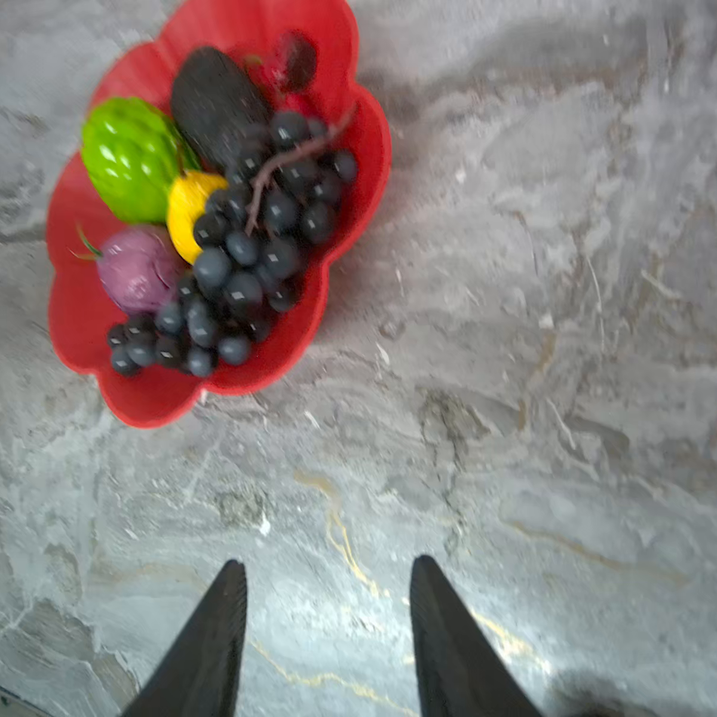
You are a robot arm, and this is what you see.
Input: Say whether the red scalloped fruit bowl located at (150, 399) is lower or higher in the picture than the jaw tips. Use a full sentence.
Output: In the picture, the red scalloped fruit bowl located at (150, 399) appears higher than the jaw tips.
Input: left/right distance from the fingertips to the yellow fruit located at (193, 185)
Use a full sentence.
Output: The lateral offset of the yellow fruit located at (193, 185) from the gripper fingertips is 6.8 cm to the left.
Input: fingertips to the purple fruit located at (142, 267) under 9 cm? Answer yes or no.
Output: no
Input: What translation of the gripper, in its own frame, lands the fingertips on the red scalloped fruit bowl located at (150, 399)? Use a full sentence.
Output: Measured from the fingertips in the gripper's own frame, the red scalloped fruit bowl located at (150, 399) lies 9.8 cm to the left, 4.1 cm down and 13.5 cm forward.
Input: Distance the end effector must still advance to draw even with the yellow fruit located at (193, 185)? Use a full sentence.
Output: Only counting the approach direction, the yellow fruit located at (193, 185) is forward of the fingertip plane by 17.4 cm.
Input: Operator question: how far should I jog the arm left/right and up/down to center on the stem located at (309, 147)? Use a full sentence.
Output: To center the stem located at (309, 147) on the tool axis, the gripper moves 0.4 cm to the left and 8.2 cm up.
